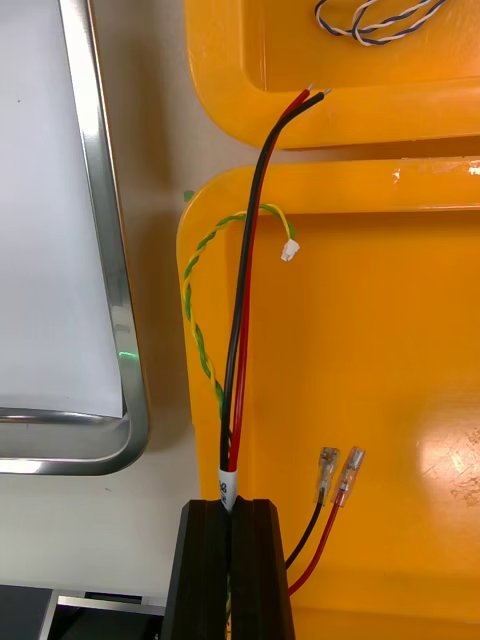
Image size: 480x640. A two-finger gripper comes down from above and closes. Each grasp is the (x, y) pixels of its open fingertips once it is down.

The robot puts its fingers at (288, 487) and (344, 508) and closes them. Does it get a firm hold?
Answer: Yes

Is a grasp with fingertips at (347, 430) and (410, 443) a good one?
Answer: No

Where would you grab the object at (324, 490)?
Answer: [[293, 483], [346, 500]]

